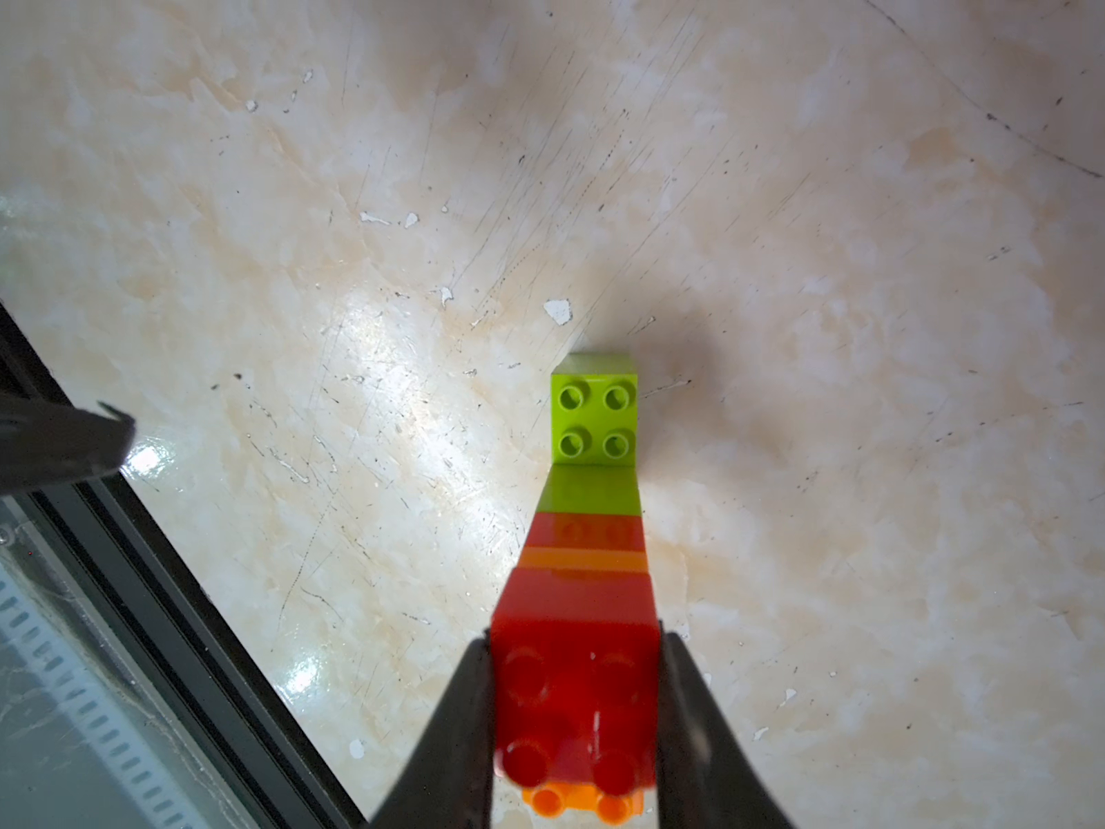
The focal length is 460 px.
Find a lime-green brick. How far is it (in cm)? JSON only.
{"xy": [596, 398], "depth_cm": 16.9}
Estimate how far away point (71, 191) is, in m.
0.235
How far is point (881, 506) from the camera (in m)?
0.222
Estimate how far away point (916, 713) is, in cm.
24.0
